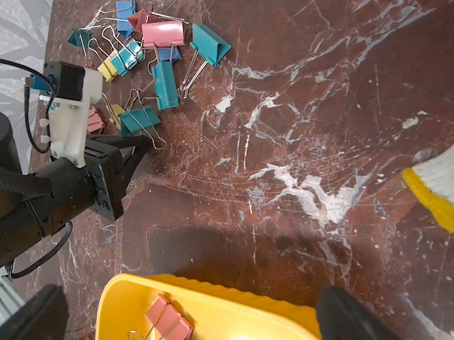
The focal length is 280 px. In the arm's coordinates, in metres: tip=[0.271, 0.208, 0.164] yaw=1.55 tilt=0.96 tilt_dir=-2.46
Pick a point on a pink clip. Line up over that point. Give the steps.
Pink clip: at (162, 35)
Where the gripper would land: (335, 245)
Gap right in the picture ≈ -0.163 m
Gap up in the picture ≈ 0.213 m
Picture right, in the arm's axes = (cos(yaw), sin(yaw)) = (cos(1.55), sin(1.55)) = (0.021, 1.000)
Picture up, in the arm's axes = (-sin(yaw), cos(yaw)) = (-1.000, 0.021)
Move = gap right × picture right + gap up × picture up = -0.163 × (0.021, 1.000) + 0.213 × (-1.000, 0.021) = (-0.216, -0.159) m
Goal = tip + move = (0.271, 0.208) + (-0.216, -0.159) = (0.055, 0.049) m
Length of the move = √((-0.216)² + (-0.159)²) = 0.268 m
Lined up before the move (within 0.02 m)? 0.268 ≥ 0.02, so no
